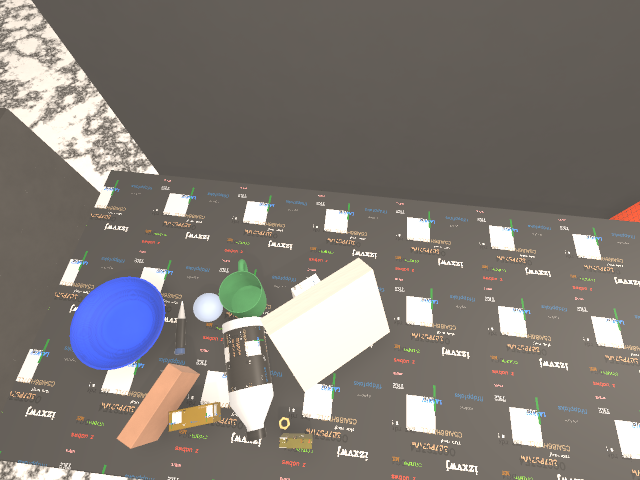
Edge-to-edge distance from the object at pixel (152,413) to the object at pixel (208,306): 0.08m
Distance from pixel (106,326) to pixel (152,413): 0.22m
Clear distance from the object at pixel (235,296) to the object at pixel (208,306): 0.01m
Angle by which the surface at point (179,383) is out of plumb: 1°
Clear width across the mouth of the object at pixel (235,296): 0.07m
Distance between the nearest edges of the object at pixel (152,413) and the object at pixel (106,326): 0.06m
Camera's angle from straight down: 24°
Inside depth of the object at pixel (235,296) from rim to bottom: 0.07m
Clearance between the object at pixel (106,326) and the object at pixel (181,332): 0.02m
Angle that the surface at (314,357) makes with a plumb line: 33°
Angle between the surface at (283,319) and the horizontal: 32°
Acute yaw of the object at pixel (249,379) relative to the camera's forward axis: 13°
